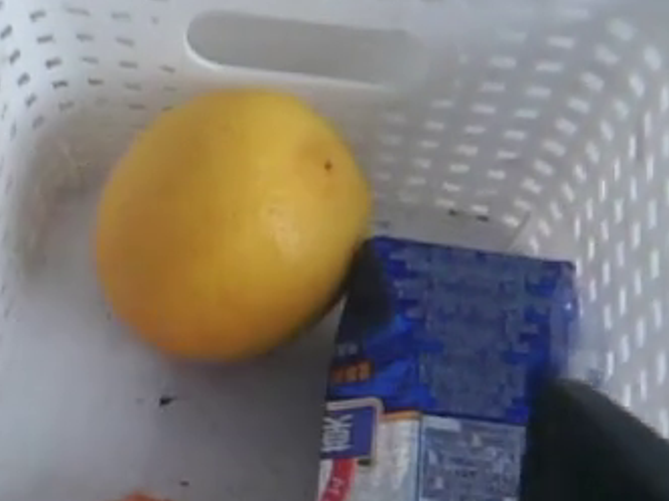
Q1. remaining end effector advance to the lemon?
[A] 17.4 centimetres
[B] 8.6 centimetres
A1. B

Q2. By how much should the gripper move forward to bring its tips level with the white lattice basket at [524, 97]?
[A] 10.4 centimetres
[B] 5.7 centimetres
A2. A

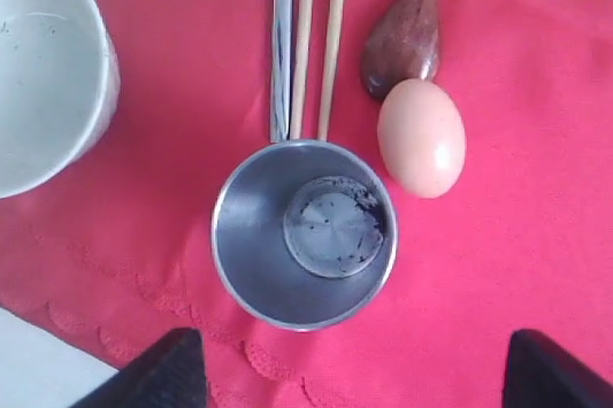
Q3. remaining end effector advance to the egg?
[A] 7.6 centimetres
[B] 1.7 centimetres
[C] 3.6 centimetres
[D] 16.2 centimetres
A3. D

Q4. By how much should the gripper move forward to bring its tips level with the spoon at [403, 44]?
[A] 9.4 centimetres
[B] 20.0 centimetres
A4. B

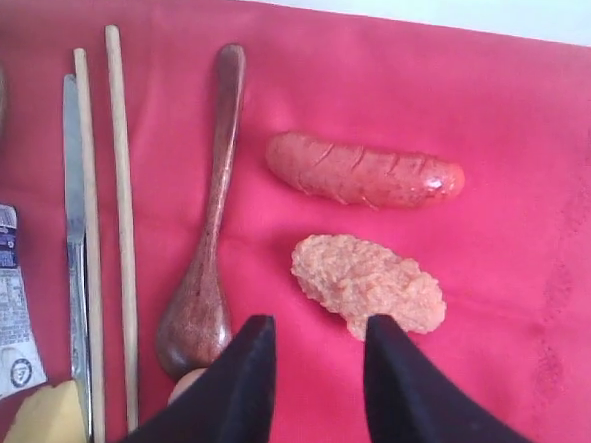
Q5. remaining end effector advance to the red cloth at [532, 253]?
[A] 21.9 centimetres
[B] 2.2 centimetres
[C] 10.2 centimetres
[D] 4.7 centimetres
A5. C

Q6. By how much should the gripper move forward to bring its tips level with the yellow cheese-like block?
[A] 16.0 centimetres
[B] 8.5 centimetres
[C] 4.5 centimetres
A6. B

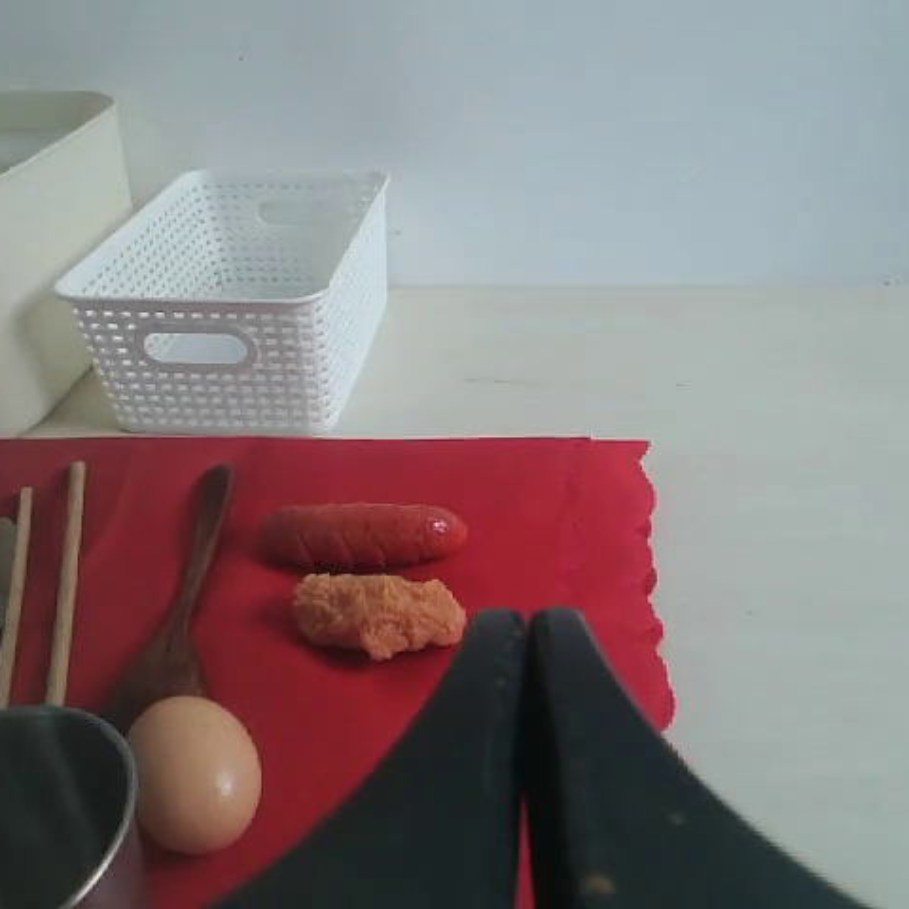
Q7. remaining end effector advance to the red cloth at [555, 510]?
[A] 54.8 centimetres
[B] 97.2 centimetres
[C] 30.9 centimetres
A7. C

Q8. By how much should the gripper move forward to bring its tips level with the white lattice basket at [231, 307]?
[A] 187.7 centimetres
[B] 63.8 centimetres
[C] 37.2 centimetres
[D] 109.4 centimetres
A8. C

